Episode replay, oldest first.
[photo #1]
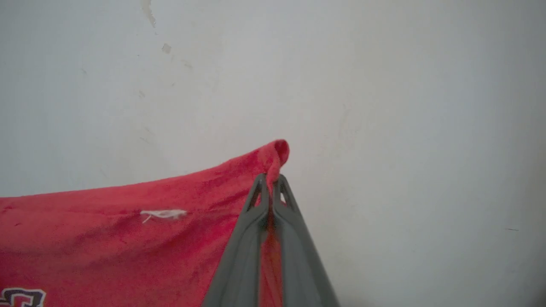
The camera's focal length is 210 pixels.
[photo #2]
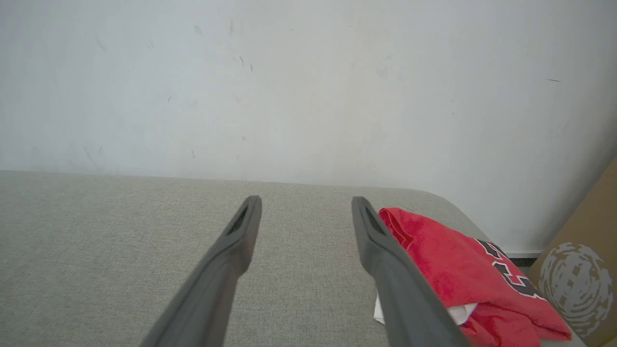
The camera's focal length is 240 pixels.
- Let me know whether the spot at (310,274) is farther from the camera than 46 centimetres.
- no
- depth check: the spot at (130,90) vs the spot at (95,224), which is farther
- the spot at (130,90)
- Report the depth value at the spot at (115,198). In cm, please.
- ~37.3 centimetres
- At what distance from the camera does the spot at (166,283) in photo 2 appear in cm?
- ~24.2 centimetres
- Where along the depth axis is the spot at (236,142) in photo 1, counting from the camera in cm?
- ~43.3 centimetres
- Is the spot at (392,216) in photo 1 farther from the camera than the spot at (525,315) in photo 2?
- yes
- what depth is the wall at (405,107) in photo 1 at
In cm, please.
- ~38.8 centimetres
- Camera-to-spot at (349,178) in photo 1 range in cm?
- ~43.5 centimetres
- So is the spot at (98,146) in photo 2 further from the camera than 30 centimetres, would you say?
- yes
